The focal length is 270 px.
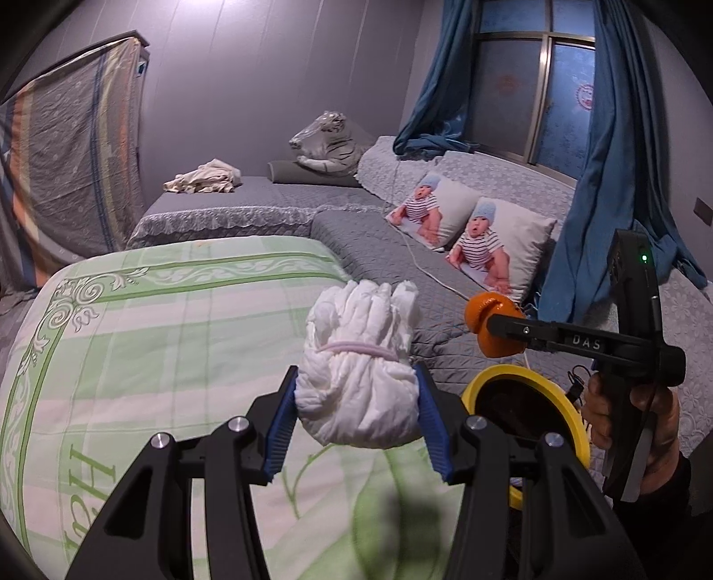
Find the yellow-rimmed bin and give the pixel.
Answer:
(526, 406)

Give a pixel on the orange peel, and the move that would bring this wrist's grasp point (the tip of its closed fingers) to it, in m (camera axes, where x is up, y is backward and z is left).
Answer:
[498, 343], offset (0.000, -0.083, -0.123)

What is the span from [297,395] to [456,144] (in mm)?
1836

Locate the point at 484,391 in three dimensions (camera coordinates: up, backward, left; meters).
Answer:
(-0.145, -0.401, -0.210)

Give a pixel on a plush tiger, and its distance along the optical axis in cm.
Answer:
(330, 143), 187.5 cm

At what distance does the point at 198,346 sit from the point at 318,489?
24.8 cm

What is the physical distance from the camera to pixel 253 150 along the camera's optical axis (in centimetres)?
182.5

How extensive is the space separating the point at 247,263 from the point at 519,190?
1197 mm

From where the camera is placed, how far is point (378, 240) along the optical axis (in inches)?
43.54

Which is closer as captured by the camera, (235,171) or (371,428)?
(371,428)

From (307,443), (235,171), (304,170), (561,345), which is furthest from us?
(304,170)

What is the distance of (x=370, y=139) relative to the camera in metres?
2.027

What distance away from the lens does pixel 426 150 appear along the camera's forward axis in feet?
4.990

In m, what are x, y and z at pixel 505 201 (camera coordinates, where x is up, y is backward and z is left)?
(0.429, -0.980, -0.628)

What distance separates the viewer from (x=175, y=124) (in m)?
1.399

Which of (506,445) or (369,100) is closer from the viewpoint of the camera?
(506,445)

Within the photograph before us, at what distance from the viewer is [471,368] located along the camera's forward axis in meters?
0.592

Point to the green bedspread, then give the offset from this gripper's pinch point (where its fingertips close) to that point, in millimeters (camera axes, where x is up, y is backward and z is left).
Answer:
(156, 330), offset (-6, -201, 302)

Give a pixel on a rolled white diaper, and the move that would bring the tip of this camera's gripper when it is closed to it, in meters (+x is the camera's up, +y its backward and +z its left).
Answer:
(359, 366), offset (0.010, 0.026, -0.001)

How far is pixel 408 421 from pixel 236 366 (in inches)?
11.25

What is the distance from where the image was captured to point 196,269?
0.473 m

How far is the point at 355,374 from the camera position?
103 millimetres
